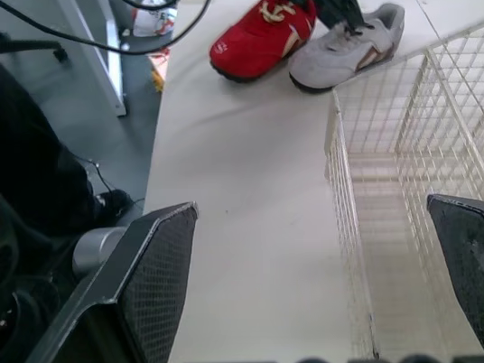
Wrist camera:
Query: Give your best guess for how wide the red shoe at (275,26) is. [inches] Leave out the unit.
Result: 2.8
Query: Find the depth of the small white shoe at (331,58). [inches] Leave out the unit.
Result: 16.3
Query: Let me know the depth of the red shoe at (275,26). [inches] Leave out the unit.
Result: 16.6
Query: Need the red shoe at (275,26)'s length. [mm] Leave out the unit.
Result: 124
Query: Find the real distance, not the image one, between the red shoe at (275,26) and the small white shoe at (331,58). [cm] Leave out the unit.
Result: 7.7
